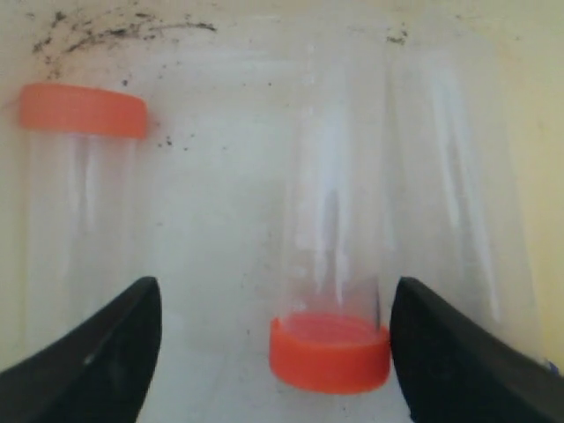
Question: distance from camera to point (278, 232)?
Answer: About 14.1 cm

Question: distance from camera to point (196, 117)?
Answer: About 14.2 cm

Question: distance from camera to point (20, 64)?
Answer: About 12.3 cm

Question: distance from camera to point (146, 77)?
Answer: About 14.2 cm

